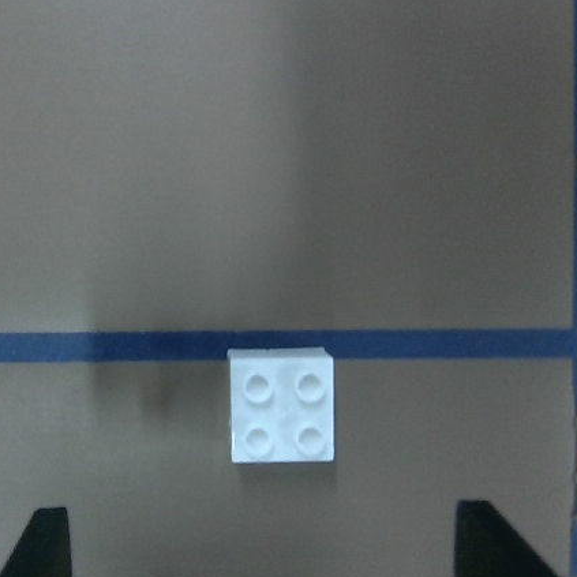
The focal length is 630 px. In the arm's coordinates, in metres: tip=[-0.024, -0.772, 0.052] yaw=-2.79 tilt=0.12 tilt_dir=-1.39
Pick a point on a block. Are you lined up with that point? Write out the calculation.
Block: pixel (281, 385)
Where the gripper would land: (243, 463)
Offset right in the picture ~ 0.011 m
Offset up in the picture ~ 0.029 m
Picture right, in the arm's axes = (cos(yaw), sin(yaw)) = (cos(-2.79), sin(-2.79)) = (-0.939, -0.344)
Picture up, in the arm's axes = (-sin(yaw), cos(yaw)) = (0.344, -0.939)
Move = offset right * picture right + offset up * picture up = 0.011 * (-0.939, -0.344) + 0.029 * (0.344, -0.939) = (0.000, -0.031) m
New position = tip + move = (-0.024, -0.772) + (0.000, -0.031) = (-0.024, -0.803) m
Length of the move = sqrt(0.000**2 + (-0.031)**2) = 0.031 m
Lined up (within 0.02 m)? 0.031 >= 0.02, so no
